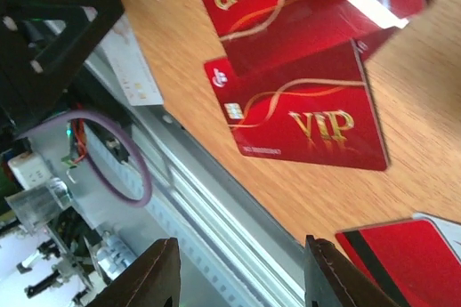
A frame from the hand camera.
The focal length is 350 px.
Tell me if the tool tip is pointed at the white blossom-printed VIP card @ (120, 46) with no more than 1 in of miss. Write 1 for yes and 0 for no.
0
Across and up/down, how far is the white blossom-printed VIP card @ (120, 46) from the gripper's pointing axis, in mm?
Left: 80 mm and up: 23 mm
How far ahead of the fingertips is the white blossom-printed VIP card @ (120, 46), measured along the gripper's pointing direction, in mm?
Roughly 159 mm
